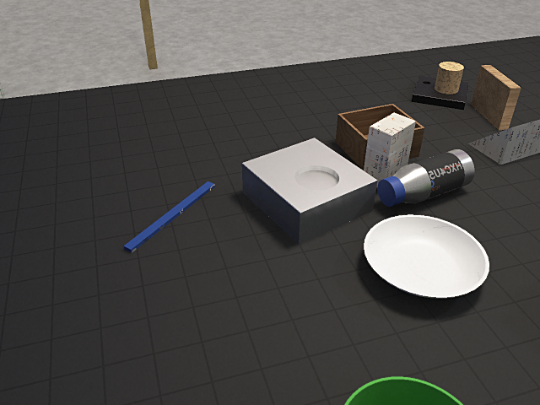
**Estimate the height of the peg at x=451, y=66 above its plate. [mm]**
36 mm

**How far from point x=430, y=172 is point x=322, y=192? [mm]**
124 mm

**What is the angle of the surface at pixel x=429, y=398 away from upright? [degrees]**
0°

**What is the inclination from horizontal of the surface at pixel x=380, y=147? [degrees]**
90°

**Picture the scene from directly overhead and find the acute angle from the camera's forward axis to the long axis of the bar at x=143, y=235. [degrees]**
32°

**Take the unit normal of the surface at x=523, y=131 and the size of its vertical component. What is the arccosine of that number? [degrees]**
90°

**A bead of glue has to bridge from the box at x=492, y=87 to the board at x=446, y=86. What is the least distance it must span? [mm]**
8 mm

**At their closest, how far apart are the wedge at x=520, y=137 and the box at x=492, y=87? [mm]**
5 mm

